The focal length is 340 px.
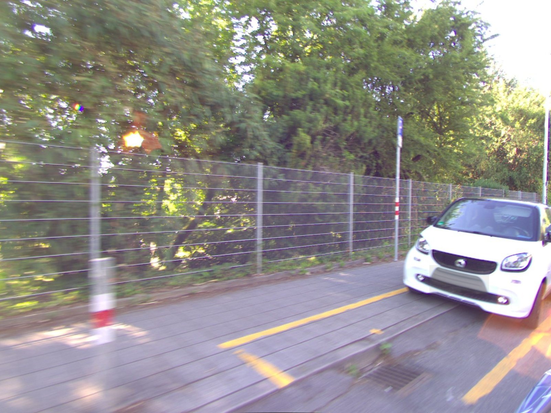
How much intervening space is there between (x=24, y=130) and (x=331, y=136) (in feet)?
19.5

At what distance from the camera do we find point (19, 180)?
13.8 feet

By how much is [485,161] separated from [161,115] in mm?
18760

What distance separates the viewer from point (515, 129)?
17.2m

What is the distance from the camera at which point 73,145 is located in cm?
402

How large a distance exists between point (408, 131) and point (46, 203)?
8649mm

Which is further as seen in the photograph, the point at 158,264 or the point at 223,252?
the point at 223,252

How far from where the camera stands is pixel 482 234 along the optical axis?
4.54 meters

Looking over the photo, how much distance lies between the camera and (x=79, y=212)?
14.4ft

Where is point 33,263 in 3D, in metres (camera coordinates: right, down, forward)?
(-3.25, 0.74, 4.67)

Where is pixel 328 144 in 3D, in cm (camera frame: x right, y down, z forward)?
(117, -132, 753)

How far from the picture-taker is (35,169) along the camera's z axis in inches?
175

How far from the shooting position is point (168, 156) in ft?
19.2

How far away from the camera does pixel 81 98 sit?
13.8ft

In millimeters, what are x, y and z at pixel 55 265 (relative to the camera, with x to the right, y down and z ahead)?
(-3095, 802, 4880)

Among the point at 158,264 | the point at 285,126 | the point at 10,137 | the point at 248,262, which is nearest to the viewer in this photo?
the point at 10,137

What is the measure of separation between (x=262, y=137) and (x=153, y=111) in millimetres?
1828

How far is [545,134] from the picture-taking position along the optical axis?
17295 mm

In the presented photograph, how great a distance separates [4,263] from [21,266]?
46 centimetres

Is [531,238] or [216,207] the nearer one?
[531,238]

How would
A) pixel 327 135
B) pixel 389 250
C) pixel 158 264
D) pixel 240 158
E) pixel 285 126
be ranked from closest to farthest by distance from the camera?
1. pixel 240 158
2. pixel 285 126
3. pixel 327 135
4. pixel 389 250
5. pixel 158 264

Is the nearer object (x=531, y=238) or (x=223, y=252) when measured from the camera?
(x=531, y=238)

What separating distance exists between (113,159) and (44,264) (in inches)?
62.5
